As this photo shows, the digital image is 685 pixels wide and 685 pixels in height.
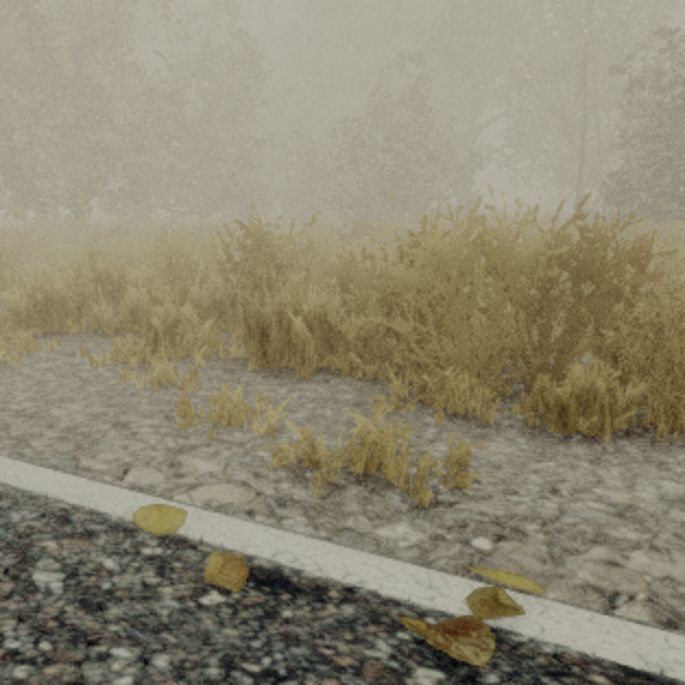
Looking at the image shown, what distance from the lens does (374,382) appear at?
11.2 feet

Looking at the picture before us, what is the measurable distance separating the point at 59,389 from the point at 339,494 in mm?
1647

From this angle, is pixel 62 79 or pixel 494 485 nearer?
pixel 494 485

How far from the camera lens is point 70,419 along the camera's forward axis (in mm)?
2608

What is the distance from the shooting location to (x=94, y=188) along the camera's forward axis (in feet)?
51.5

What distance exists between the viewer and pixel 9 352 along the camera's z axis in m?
3.45

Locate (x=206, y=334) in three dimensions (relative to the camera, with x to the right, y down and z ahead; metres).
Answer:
(-0.78, -0.04, 3.82)

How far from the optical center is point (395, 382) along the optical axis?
10.5 ft

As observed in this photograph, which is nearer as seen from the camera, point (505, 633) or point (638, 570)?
point (505, 633)

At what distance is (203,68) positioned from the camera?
751 inches

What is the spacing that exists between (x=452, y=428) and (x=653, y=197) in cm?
1434

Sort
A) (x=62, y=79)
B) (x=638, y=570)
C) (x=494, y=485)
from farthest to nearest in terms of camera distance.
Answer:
1. (x=62, y=79)
2. (x=494, y=485)
3. (x=638, y=570)

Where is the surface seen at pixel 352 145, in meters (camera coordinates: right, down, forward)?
(0.07, -5.22, 19.47)

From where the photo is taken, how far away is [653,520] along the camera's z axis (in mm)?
2021

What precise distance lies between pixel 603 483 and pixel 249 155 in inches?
747

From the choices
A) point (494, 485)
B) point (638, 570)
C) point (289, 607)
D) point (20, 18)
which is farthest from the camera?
point (20, 18)

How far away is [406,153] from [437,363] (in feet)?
54.1

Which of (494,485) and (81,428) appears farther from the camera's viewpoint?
(81,428)

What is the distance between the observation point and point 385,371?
133 inches

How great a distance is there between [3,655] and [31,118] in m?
15.2

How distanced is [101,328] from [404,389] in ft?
8.15

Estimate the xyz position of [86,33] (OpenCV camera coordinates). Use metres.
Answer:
(-6.14, -7.30, 16.19)

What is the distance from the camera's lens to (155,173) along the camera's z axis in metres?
18.4
